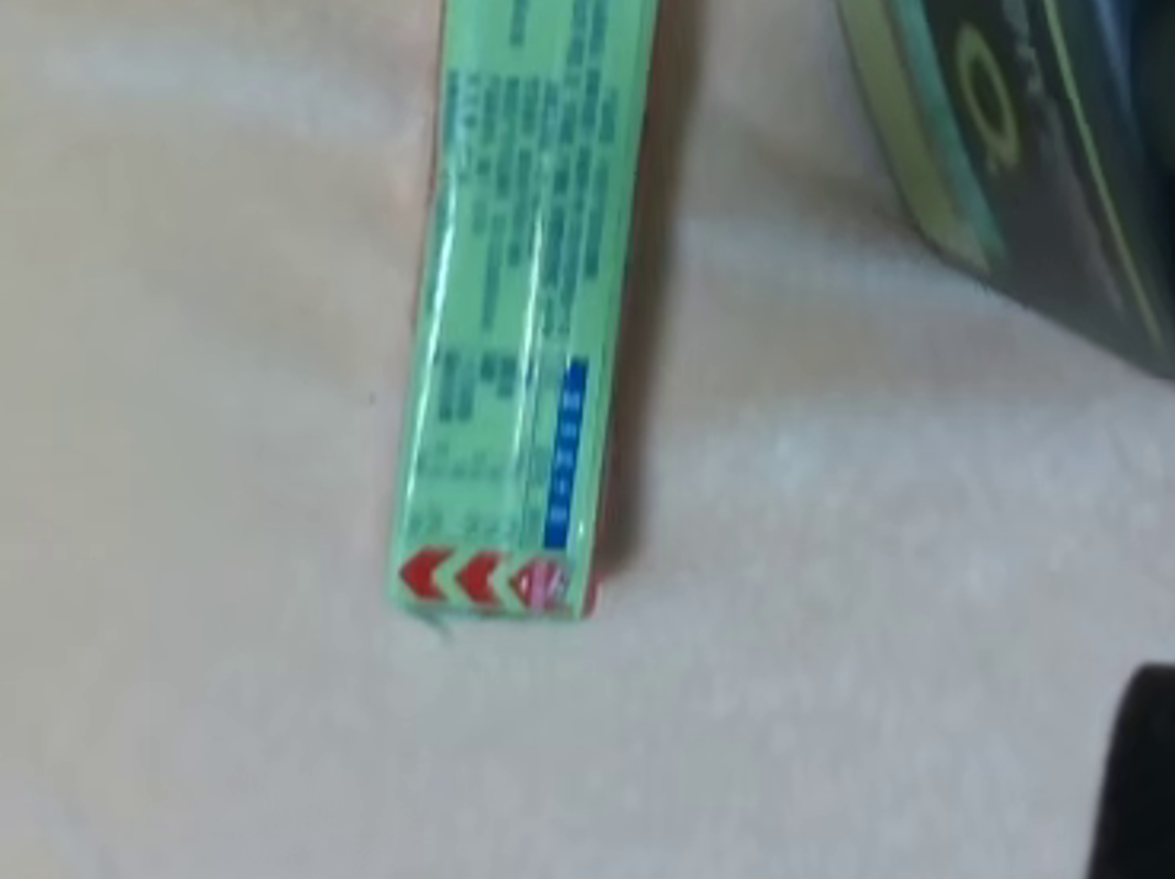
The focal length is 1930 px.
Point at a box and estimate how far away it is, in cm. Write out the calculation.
Location: (536, 135)
Edge pixels: (436, 133), (639, 152)
Apparent size = sqrt((639 - 436)^2 + (152 - 133)^2) = 204 px
Physical size: about 2.7 cm
Depth = focal length * physical size / apparent size = 1930 * 2.7 / 204 = 25.5 cm
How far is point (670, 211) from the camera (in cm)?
27.5
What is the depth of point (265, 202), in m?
0.273
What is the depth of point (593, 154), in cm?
25.5
